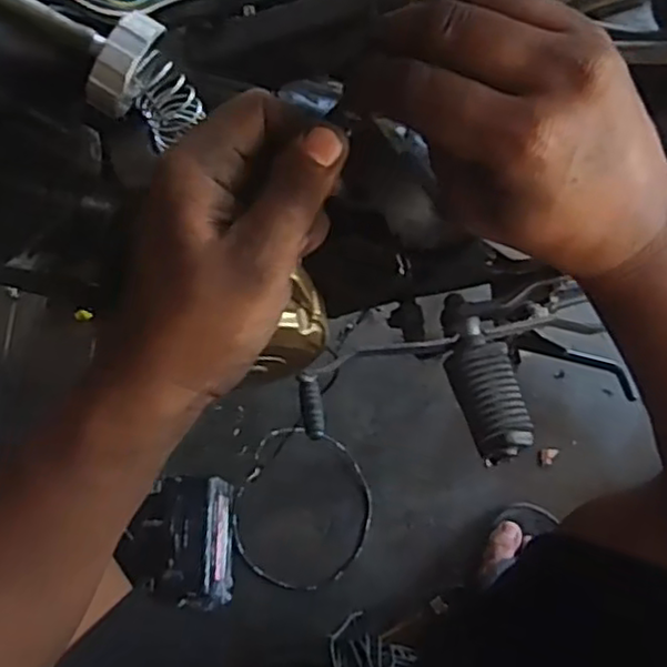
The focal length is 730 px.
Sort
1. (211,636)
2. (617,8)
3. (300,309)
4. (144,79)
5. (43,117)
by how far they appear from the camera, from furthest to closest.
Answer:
(211,636)
(617,8)
(300,309)
(43,117)
(144,79)

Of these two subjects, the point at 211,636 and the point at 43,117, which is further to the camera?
the point at 211,636

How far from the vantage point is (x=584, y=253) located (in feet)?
0.885

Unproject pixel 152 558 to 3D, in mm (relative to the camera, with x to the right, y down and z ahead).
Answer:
(-168, 209, 681)

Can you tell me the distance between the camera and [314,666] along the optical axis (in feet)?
2.387

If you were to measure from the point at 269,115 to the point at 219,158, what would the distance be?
2.6 centimetres

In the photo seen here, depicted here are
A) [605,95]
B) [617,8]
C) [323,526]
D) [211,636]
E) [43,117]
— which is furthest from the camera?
[323,526]

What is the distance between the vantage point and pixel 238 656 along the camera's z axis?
0.733 metres

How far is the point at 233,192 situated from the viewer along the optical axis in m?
0.270

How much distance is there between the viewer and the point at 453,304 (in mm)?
545

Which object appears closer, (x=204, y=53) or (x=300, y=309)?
(x=204, y=53)

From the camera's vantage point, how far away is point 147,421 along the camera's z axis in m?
0.269

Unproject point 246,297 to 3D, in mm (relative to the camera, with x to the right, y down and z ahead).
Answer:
(-30, -12, 255)

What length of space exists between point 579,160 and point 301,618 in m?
0.628

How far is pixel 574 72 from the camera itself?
23.0 cm

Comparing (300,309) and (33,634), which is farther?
(300,309)

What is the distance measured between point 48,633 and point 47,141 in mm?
246

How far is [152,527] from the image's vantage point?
0.688 metres

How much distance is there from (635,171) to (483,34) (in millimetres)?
75

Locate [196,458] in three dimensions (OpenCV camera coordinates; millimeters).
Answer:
(-151, 139, 812)

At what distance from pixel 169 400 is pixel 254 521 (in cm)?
54.2

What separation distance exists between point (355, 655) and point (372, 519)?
5.56 inches

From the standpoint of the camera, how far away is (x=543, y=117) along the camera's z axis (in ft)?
0.753
